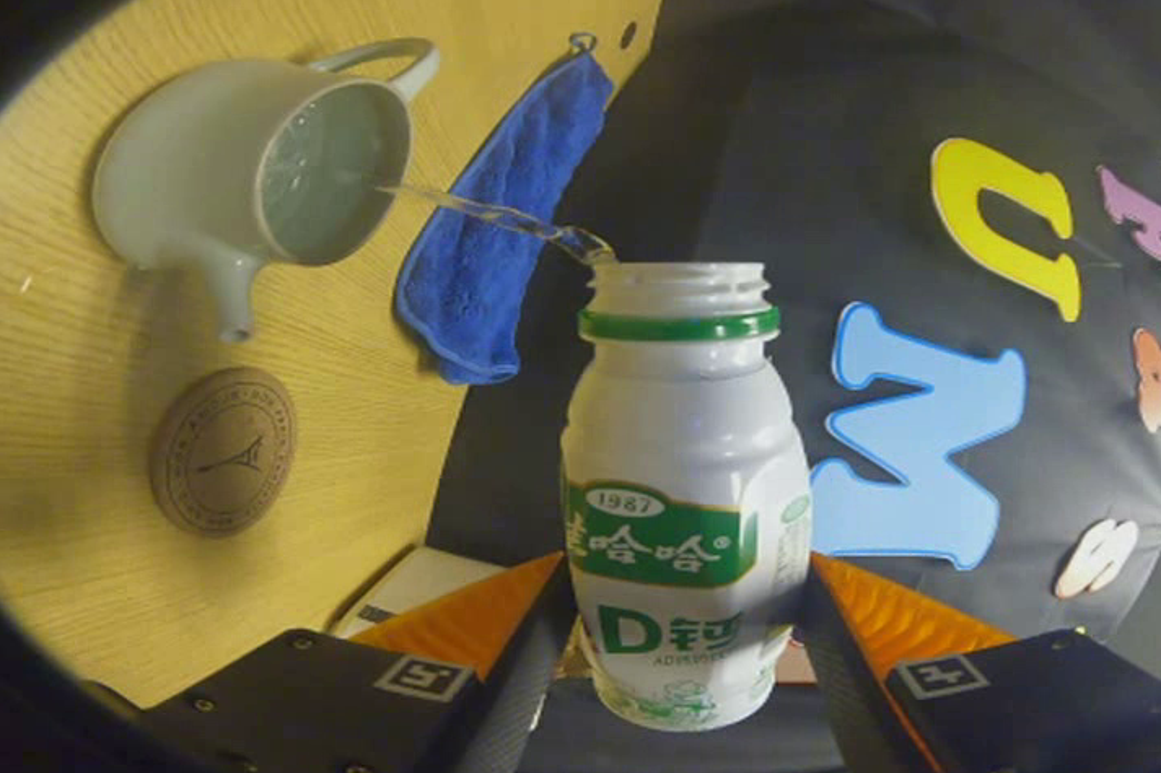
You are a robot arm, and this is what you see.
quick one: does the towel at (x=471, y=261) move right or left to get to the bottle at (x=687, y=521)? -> right
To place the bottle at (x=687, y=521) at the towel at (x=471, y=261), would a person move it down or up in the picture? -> up
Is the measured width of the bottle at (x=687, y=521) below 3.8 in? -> yes
